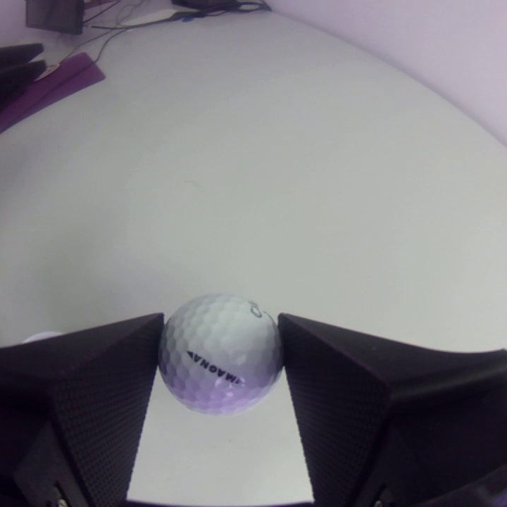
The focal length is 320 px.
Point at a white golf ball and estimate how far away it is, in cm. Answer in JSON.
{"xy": [220, 351], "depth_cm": 11.4}
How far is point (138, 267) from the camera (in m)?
0.33
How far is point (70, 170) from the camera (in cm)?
43.1
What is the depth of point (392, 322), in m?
0.28
